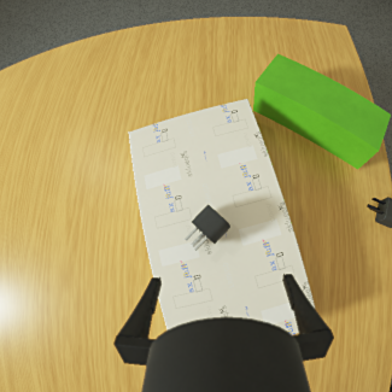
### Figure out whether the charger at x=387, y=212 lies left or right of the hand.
Right.

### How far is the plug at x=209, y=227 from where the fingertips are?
About 7.2 centimeters.

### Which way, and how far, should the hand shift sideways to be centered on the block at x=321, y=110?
11.1 centimeters to the right.

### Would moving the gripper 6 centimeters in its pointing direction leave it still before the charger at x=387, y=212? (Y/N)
Y.

